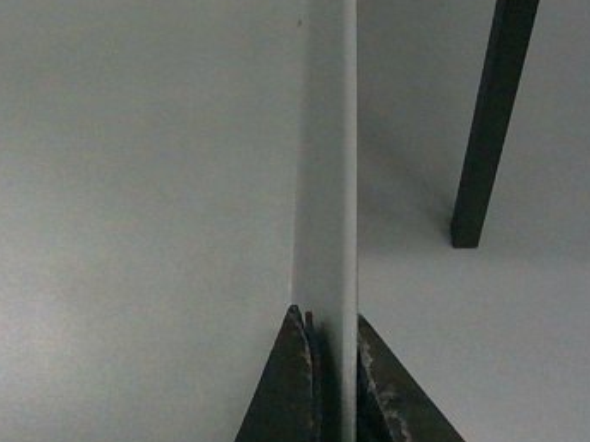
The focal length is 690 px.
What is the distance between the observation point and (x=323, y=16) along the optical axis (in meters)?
0.123

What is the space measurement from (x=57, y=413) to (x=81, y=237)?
0.091 feet

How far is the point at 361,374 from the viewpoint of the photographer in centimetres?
8.4

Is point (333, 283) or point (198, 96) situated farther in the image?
point (198, 96)

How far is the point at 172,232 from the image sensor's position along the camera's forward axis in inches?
4.42

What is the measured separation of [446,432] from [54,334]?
0.201 feet

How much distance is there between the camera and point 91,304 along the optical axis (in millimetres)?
108

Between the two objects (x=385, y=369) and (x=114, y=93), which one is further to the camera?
(x=114, y=93)

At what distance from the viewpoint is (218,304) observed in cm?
10.7

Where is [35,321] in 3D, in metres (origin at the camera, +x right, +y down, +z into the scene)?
(-0.041, 0.016, 0.107)

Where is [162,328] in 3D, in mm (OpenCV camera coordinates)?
(-20, 16, 106)

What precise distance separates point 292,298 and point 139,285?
0.079 ft

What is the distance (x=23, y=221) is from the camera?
0.113 metres

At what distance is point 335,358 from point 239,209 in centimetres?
3.5

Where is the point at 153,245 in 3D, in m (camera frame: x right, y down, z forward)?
(-0.023, 0.004, 0.111)

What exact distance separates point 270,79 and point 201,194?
26 mm

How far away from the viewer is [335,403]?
0.086 m

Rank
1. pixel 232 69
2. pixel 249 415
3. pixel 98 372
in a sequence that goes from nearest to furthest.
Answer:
pixel 249 415, pixel 98 372, pixel 232 69

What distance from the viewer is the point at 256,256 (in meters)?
0.110

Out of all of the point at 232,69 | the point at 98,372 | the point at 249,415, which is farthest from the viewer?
the point at 232,69

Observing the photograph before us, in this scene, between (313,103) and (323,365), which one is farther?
(313,103)

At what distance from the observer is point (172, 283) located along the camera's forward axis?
0.109 meters
